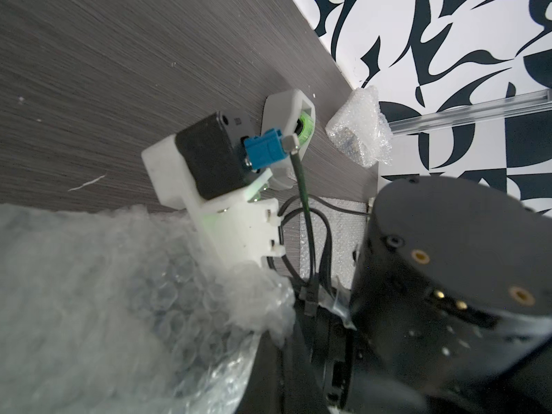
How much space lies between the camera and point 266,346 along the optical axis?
0.251 ft

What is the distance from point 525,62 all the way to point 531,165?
0.727 feet

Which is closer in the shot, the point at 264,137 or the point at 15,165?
the point at 264,137

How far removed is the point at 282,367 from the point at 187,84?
9.32 inches

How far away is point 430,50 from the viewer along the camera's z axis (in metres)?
0.485

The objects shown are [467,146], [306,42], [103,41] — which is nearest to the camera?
[103,41]

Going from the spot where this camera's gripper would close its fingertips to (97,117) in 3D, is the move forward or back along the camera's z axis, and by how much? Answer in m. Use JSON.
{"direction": "forward", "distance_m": 0.071}

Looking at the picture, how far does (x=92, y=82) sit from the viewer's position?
0.165m

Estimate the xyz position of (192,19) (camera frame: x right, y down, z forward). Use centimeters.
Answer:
(-8.4, -17.6, 22.7)

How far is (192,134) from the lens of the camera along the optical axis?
9.4cm

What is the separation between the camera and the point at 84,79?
161 mm

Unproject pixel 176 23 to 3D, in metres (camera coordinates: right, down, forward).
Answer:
(-0.094, -0.162, 0.214)

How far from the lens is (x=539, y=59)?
1.547 feet

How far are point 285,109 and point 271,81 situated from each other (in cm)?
6.6

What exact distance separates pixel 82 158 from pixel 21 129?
32mm

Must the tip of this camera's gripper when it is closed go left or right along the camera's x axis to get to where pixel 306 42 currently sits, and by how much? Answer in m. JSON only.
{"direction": "right", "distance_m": 0.054}

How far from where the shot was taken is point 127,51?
18.2 centimetres

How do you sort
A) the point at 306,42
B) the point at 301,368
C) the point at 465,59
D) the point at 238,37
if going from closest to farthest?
the point at 301,368 → the point at 238,37 → the point at 306,42 → the point at 465,59

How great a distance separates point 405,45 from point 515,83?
0.306 m

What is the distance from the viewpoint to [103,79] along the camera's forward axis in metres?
0.170

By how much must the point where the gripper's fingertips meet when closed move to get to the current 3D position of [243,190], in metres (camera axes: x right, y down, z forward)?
(-0.015, -0.055, 0.010)

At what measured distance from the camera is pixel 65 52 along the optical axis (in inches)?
6.01

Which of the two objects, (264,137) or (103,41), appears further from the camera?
(103,41)

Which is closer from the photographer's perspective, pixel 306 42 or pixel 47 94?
pixel 47 94

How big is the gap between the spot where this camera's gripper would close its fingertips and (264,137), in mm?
79

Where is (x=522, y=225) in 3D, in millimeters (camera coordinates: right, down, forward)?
(83, 6, 79)
